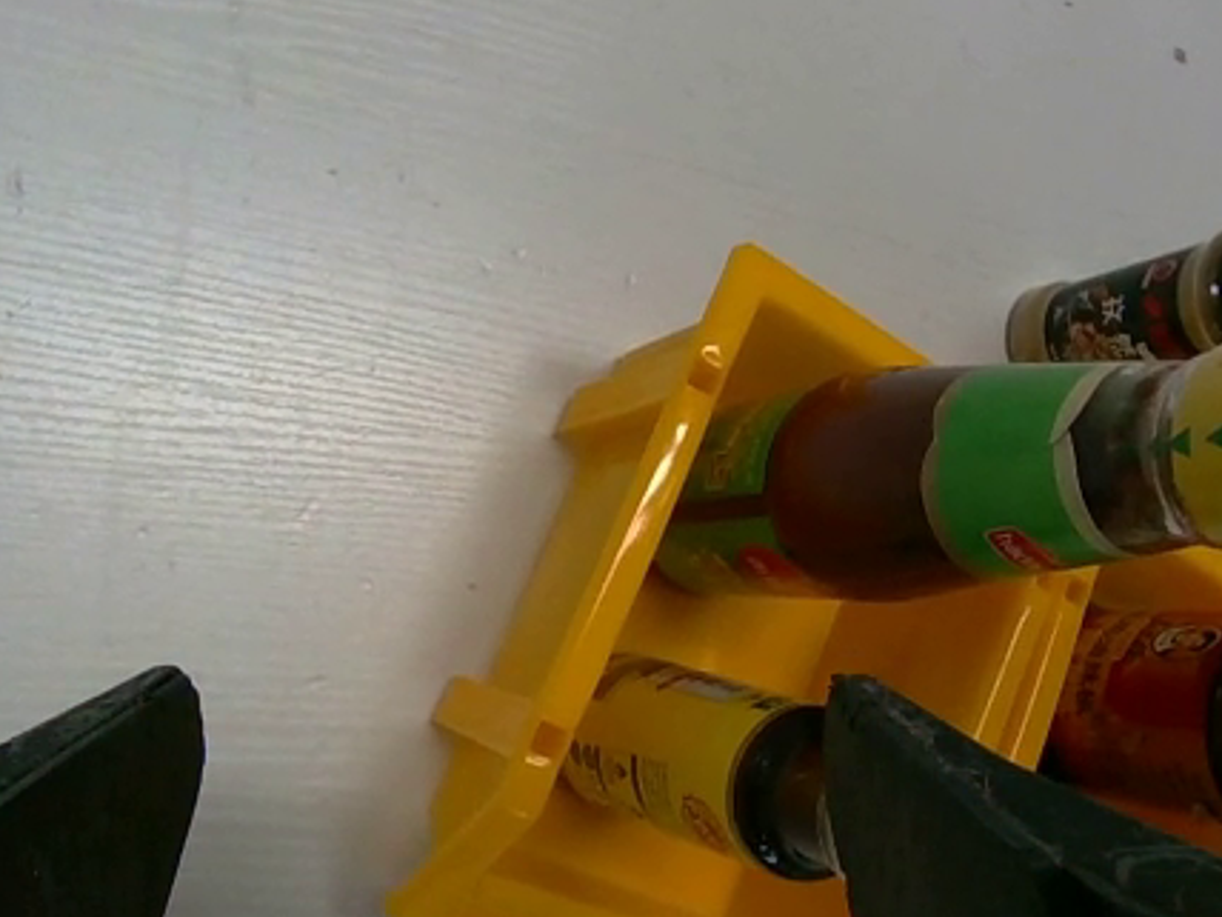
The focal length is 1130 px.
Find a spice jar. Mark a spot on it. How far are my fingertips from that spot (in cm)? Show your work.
Where the fingertips would meet: at (506, 697), depth ≈ 14.9 cm
Spice jar: at (900, 481), depth ≈ 21.6 cm
Ahead = object depth - fingertip depth = 21.6 - 14.9 = 6.7 cm
Right of the fingertips ≈ 7.4 cm
Down from the fingertips ≈ -3.4 cm
Total distance = √(ahead² + right² + down²) = √(6.7² + 7.4² + (-3.4)²) = 10.5 cm
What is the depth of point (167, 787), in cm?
13.7
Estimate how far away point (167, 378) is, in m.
0.287
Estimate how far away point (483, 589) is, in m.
0.317
